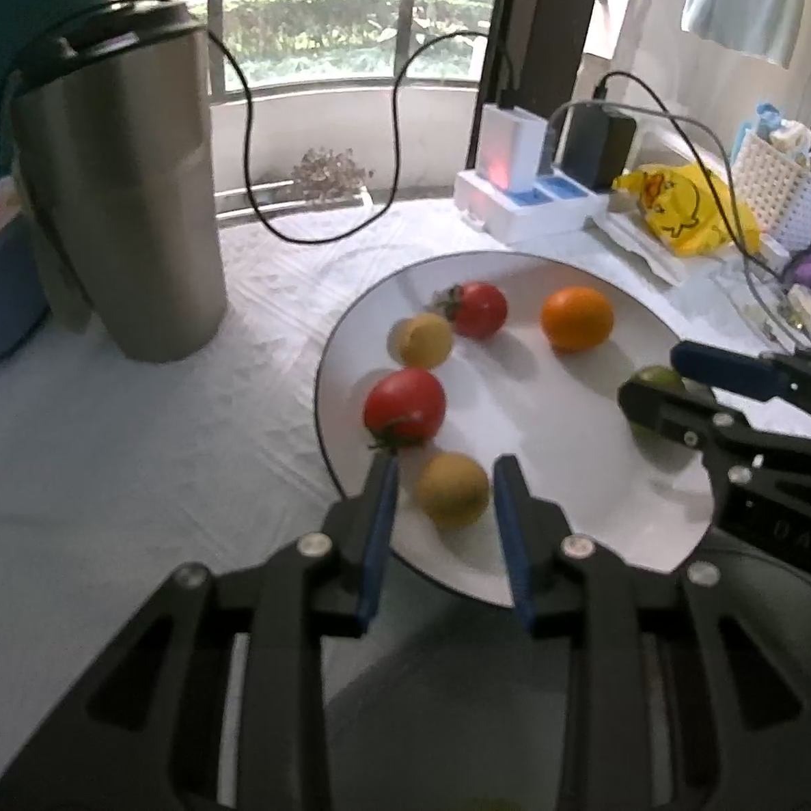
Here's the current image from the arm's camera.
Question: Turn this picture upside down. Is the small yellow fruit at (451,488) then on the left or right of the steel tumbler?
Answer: Left.

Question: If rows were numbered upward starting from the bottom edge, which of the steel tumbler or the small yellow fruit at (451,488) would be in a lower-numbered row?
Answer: The small yellow fruit.

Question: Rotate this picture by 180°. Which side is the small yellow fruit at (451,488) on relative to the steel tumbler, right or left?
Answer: Left.

